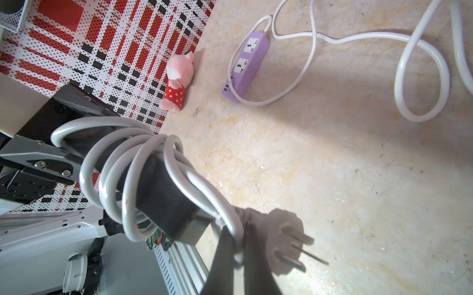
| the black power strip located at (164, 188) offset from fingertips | 0.047m left, 0.019m up, 0.018m forward |
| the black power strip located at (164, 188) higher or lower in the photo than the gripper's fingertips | higher |
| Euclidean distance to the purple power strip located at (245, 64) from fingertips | 0.380m |
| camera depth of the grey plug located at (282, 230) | 0.083m |
